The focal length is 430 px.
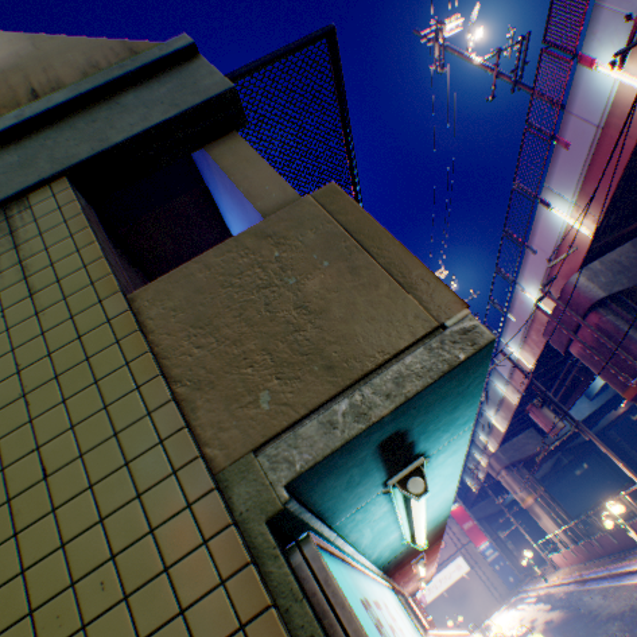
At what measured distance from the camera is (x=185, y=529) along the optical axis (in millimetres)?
1397

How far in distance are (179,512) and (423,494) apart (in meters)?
1.24

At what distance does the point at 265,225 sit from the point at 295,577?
5.22ft

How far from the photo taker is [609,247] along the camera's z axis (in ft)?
55.6

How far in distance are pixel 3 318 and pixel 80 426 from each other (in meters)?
0.82

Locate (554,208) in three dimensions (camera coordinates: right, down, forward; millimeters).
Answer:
(8897, -4103, 15884)

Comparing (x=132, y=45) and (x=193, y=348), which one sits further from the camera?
(x=132, y=45)

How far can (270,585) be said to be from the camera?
1.29 m

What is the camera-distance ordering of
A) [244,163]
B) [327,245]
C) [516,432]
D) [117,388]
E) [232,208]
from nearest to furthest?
[117,388] → [327,245] → [244,163] → [232,208] → [516,432]

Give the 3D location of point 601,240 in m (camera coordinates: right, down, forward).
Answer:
(10.86, -2.96, 15.92)

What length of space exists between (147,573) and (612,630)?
17.3 metres

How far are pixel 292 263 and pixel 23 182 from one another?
181 centimetres

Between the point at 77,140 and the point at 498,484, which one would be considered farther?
the point at 498,484

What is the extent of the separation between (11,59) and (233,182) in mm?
2579

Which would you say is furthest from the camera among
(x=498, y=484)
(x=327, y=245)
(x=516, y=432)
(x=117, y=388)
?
(x=498, y=484)

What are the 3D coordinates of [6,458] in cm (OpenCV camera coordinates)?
(-118, 54, 171)

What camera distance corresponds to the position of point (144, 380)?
1.78 metres

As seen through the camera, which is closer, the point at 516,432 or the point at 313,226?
the point at 313,226

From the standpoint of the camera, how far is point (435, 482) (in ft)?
9.47

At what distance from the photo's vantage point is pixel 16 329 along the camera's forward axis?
211cm

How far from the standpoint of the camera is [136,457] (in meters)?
1.59

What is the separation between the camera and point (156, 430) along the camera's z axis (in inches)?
64.5

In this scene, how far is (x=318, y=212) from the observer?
222 centimetres
